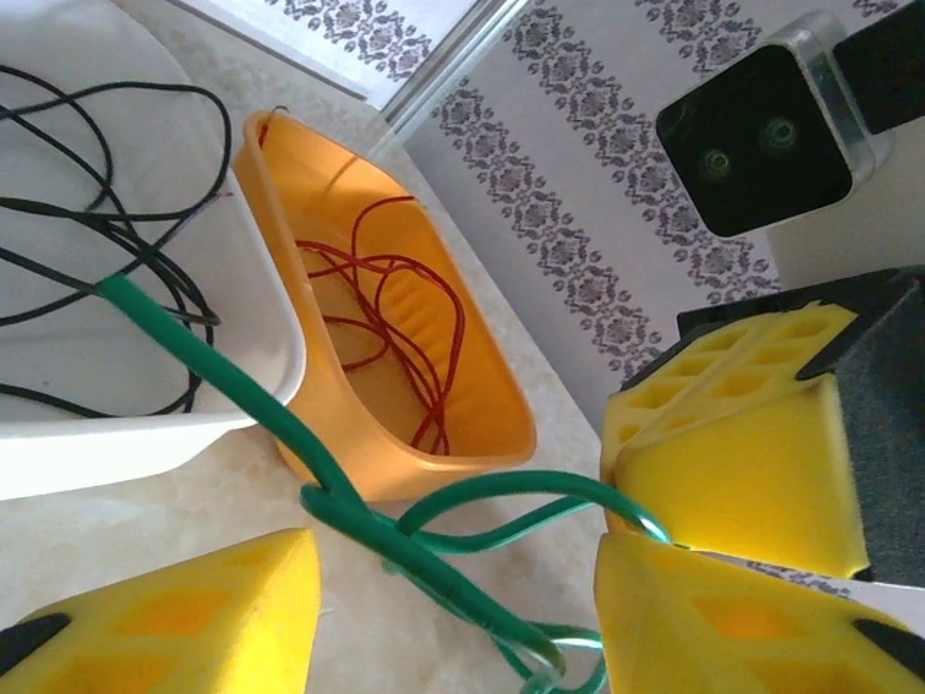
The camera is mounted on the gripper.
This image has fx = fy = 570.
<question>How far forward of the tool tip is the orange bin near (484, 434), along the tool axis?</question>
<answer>23.5 centimetres ahead.</answer>
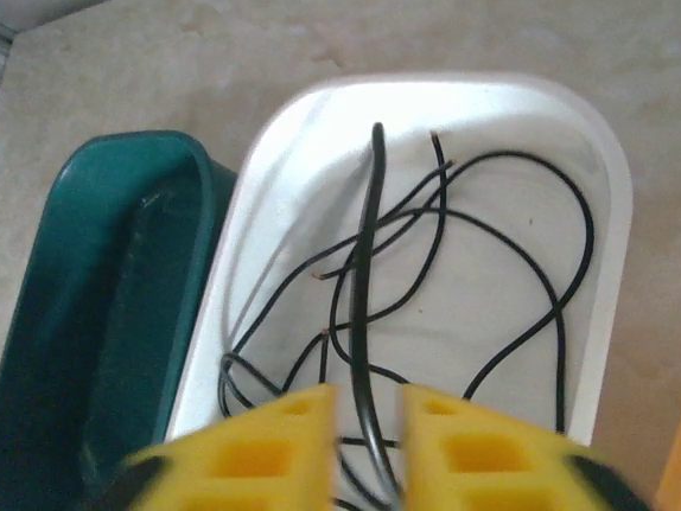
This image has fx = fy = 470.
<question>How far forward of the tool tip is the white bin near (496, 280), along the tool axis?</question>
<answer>11.2 centimetres ahead.</answer>
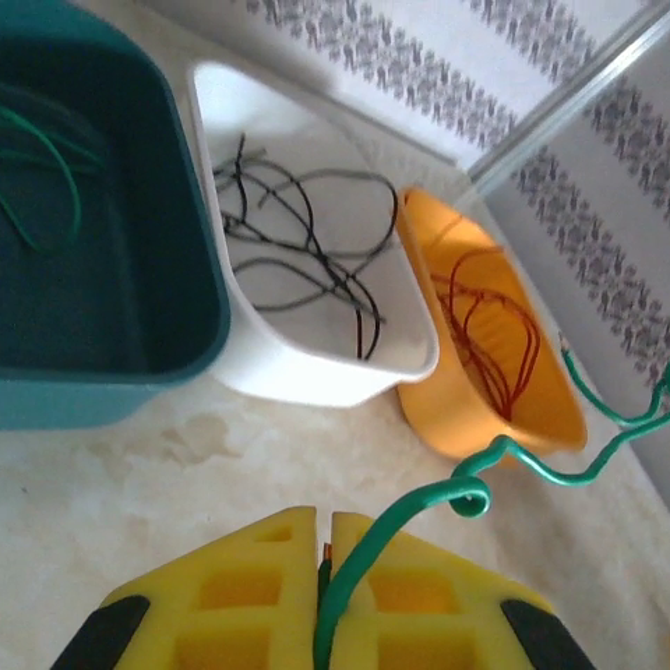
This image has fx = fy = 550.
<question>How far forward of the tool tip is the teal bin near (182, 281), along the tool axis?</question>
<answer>18.7 centimetres ahead.</answer>
